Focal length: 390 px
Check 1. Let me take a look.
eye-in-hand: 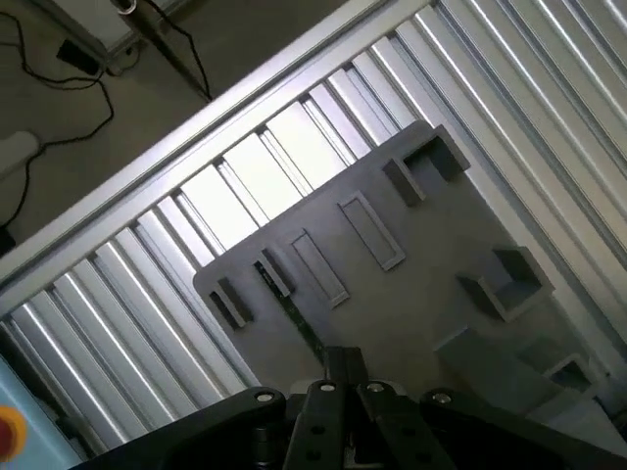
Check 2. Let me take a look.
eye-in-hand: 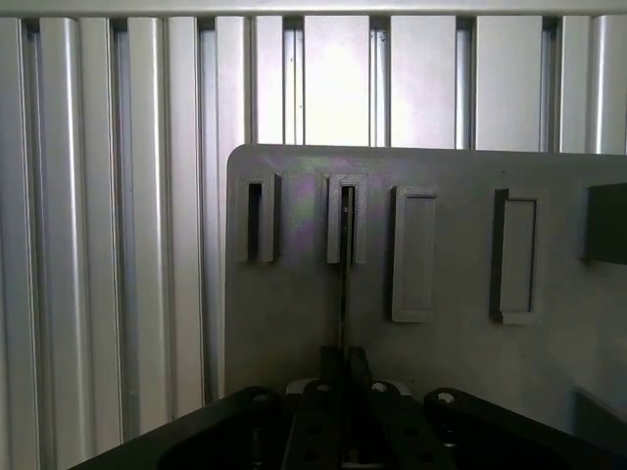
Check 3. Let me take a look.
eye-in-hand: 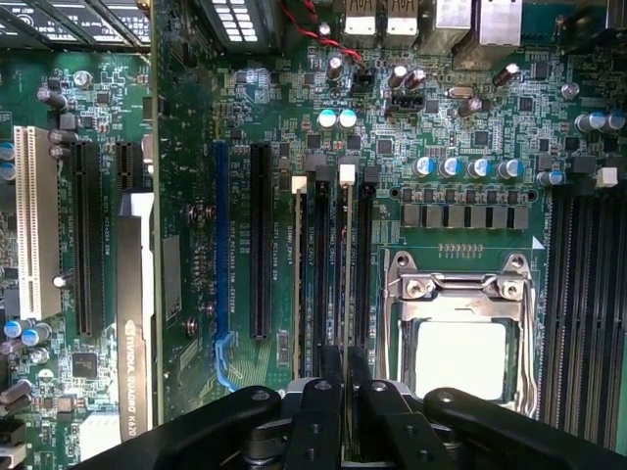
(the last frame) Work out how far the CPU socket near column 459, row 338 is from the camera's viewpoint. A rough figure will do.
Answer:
It's 18 centimetres away.
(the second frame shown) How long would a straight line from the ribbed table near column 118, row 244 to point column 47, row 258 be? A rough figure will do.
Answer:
Close to 3 centimetres.
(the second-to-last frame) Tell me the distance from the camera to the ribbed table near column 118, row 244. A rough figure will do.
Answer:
Somewhere near 18 centimetres.
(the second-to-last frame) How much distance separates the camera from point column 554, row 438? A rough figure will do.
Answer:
Around 8 centimetres.
